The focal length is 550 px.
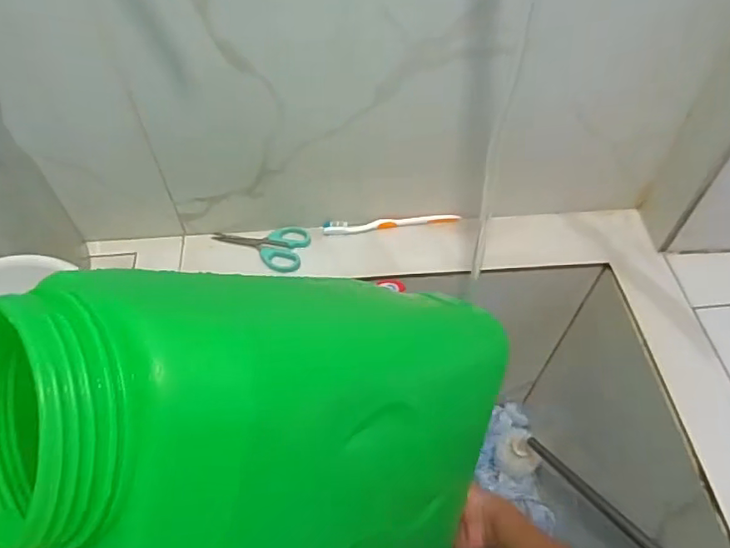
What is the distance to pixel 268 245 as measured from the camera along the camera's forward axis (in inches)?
27.06

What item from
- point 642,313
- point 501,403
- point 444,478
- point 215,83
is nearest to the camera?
point 444,478

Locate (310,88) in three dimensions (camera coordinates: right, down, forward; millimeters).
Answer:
(-55, -184, 545)

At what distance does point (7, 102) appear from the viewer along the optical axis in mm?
540

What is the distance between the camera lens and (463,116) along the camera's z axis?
1.992 feet

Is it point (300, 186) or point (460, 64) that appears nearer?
point (460, 64)

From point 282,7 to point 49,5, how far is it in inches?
8.26

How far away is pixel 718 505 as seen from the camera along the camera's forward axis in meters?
0.515

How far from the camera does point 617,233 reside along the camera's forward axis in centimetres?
70.9

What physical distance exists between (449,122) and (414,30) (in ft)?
0.401

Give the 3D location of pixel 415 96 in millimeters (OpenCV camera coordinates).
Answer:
(53, -187, 577)

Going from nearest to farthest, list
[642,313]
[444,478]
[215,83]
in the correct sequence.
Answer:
[444,478] → [215,83] → [642,313]

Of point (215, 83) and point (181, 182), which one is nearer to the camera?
point (215, 83)

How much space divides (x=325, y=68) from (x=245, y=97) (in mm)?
89

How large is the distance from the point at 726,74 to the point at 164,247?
2.157ft

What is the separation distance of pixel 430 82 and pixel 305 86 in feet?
0.428

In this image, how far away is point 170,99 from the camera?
1.833 feet

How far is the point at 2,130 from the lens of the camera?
0.555 m

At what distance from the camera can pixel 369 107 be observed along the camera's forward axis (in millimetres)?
573

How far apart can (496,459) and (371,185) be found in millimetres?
524

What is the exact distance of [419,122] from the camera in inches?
23.72

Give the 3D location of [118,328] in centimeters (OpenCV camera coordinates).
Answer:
(-11.0, 2.4, 24.5)

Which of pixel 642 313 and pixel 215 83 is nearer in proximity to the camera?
pixel 215 83
